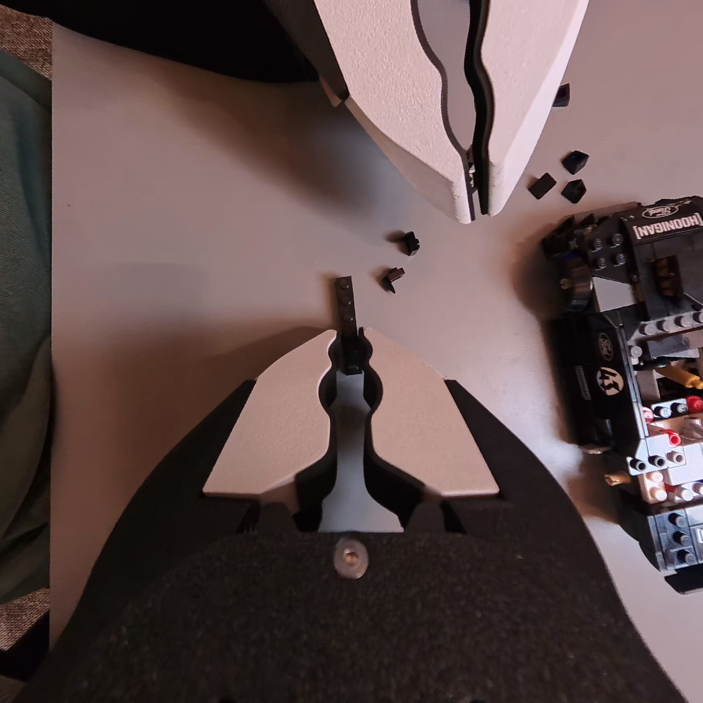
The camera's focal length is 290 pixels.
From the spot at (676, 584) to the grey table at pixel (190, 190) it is 28.2 centimeters.
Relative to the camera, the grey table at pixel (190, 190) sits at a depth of 15.2 centimeters.
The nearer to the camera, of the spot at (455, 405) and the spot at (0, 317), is the spot at (455, 405).
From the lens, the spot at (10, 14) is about 89.4 centimeters away.
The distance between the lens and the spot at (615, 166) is 15.2 centimeters.
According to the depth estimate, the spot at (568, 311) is 13.9 centimeters from the camera.
